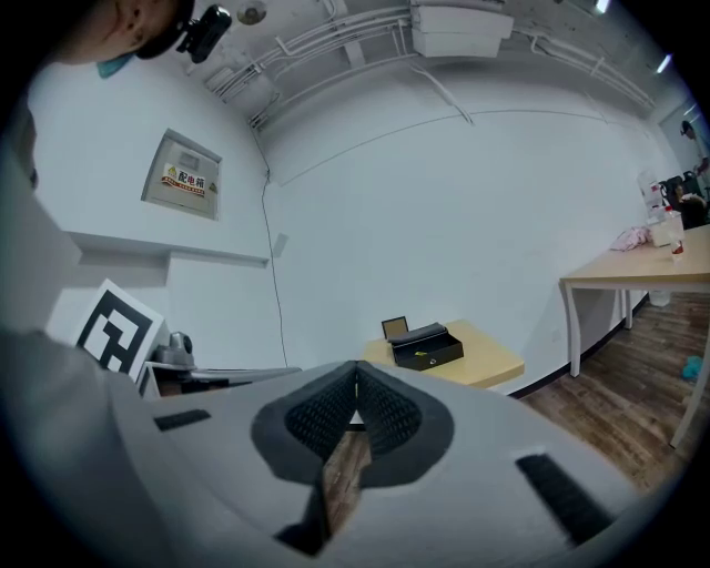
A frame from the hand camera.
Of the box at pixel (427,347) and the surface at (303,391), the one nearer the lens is the surface at (303,391).
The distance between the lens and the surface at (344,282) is 109.6 cm.
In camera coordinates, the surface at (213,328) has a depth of 70.4 cm.
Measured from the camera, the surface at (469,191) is 87.7 cm away.
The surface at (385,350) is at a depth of 80.9 cm.
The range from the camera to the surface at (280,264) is 125.0 cm.
